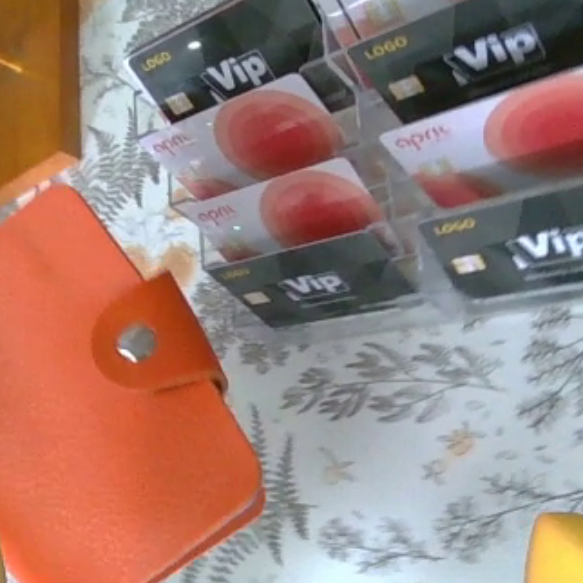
(1) Where is the credit cards relative to the orange card holder at [96, 420] in the image, left or right?
Solution: right
(2) In this photo, which way must the credit cards travel vertically to reach the orange card holder at [96, 420]: up or down?
Solution: down
